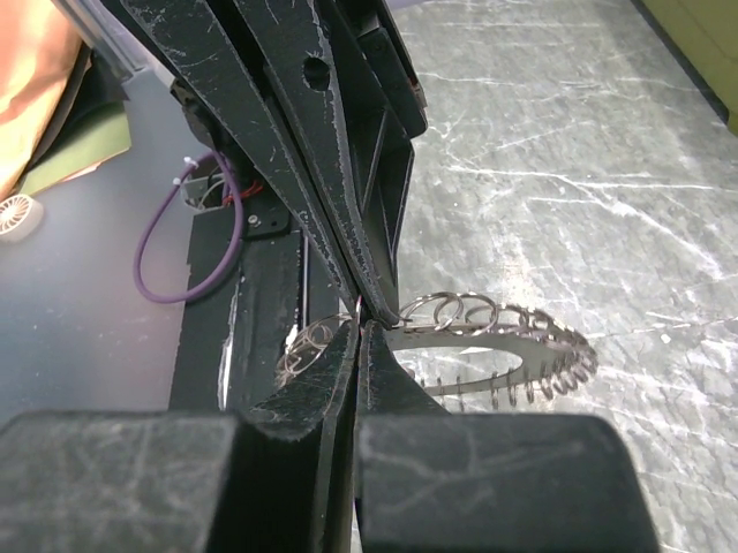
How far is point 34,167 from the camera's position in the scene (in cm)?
61.7

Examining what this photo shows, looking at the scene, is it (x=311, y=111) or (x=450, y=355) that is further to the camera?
(x=450, y=355)

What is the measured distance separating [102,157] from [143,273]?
22.5cm

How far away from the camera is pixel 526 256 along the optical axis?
397mm

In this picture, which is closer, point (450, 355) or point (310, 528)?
point (310, 528)

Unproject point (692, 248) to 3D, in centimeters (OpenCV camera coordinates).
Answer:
(25.8, -2.1, 36.7)

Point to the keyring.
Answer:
[509,342]

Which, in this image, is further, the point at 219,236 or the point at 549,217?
the point at 219,236

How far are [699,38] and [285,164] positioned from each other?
1.517ft

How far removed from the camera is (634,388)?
1.069ft

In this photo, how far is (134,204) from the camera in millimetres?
538

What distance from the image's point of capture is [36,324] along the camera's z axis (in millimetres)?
479

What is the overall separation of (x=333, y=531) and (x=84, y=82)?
74.2cm

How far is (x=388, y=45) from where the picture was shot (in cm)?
15.5

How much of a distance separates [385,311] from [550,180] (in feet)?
1.113

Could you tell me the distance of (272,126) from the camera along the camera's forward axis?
136 mm

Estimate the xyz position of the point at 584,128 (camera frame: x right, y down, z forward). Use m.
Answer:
(0.207, -0.146, 0.451)

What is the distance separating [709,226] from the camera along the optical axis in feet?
1.223
